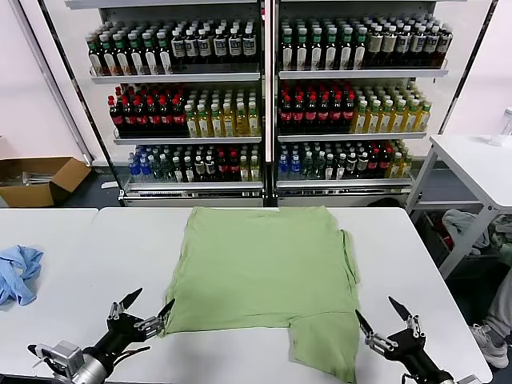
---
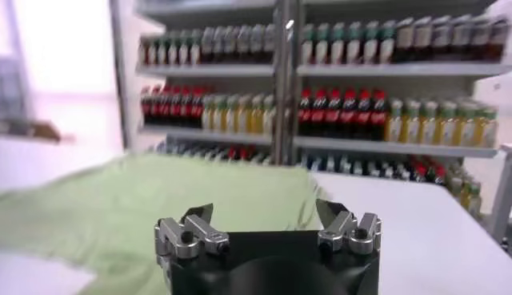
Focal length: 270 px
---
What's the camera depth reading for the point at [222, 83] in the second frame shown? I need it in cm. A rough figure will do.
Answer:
117
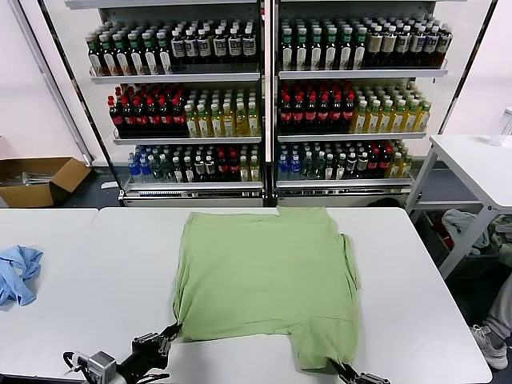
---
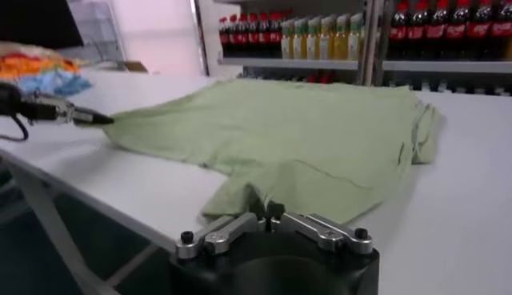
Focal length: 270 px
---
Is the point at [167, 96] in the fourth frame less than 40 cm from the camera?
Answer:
No
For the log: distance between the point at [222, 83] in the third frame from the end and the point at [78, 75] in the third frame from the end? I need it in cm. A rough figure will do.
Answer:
184
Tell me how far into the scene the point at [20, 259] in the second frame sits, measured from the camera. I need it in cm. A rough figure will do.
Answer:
29
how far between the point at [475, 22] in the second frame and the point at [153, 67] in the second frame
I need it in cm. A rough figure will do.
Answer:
118
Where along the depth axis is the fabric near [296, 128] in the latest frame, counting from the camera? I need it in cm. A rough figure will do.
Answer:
47
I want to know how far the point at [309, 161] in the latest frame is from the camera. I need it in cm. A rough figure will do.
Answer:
37
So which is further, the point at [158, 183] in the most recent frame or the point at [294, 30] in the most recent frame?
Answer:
point at [294, 30] in the most recent frame
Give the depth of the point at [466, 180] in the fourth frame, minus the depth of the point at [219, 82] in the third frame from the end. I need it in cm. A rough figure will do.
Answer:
-85
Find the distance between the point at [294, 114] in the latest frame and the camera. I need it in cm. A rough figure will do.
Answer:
53
